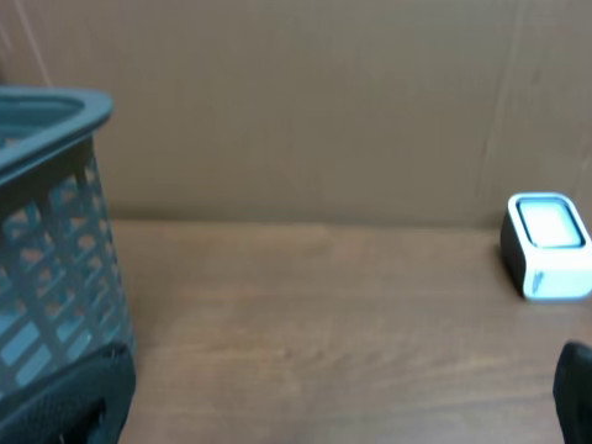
Project the fingertip-to-grey basket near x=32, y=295 vector onto the approach axis: how long is it in cm? Answer in a sentence. -> The axial distance from the jaws to the grey basket is 13.8 centimeters.
Q: lateral offset of the grey basket from the end effector's fingertips. Measure in cm. Answer in a sentence. -> With respect to the gripper tips, the lateral displacement of the grey basket is 19.6 centimeters left.
